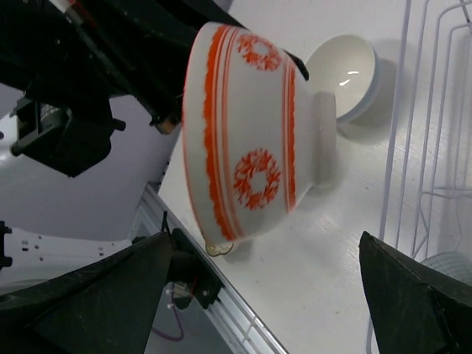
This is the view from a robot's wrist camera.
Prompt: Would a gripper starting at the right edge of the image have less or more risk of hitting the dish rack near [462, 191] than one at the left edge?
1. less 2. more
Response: 2

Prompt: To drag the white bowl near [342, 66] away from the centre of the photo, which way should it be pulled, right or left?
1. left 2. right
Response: 2

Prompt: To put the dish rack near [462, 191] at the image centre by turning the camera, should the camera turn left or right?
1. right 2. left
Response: 1

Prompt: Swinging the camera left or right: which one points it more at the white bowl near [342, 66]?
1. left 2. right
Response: 2

